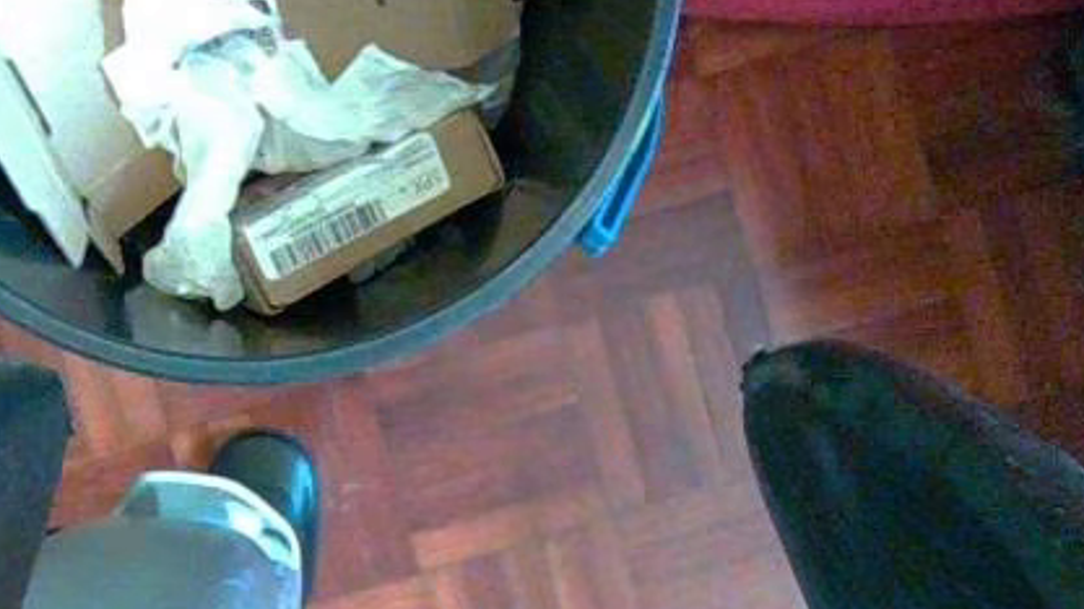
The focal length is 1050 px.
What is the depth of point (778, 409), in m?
0.094
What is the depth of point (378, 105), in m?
0.478
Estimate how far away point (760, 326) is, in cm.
65.2
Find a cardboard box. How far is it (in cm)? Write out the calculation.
Position in the image: (300, 238)
Opposite edges: (241, 268), (489, 143)
Size in the image = √((489 - 241)² + (268 - 143)²) = 278 px
Actual size ≈ 12.7 cm
Depth = focal length × actual size / size in the image = 1050 × 12.7 / 278 = 48.0 cm
